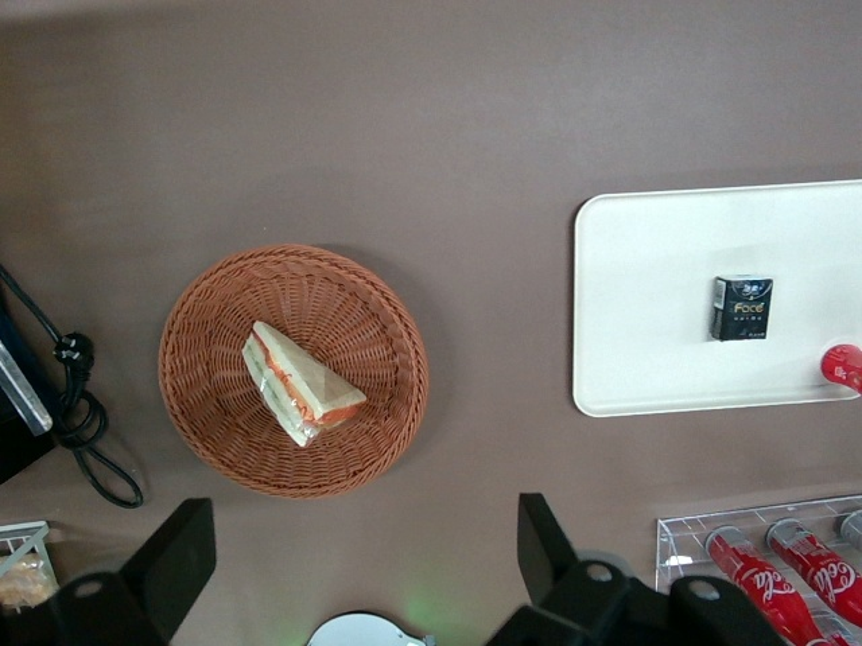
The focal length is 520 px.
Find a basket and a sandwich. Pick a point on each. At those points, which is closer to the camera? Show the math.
Basket: at (204, 403), depth ~ 59.9 cm
Sandwich: at (298, 385), depth ~ 51.8 cm
Depths: 51.8 < 59.9
Closer: sandwich
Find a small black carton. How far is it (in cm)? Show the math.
Pixel: (742, 308)
Edges: (740, 339), (744, 276)
Span in the image = sqrt((744 - 740)**2 + (339 - 276)**2) = 63 px
Actual span ~ 7.3 cm
Distance = focal length * actual span / span in the image = 520 * 7.3 / 63 = 60.3 cm
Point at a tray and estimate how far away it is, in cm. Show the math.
Pixel: (647, 295)
Edges: (711, 189), (724, 408)
Span in the image = sqrt((724 - 711)**2 + (408 - 189)**2) = 219 px
Actual span ~ 26.8 cm
Distance = focal length * actual span / span in the image = 520 * 26.8 / 219 = 63.6 cm
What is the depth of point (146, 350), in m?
0.611
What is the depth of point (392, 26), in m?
0.528
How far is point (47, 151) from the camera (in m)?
0.551
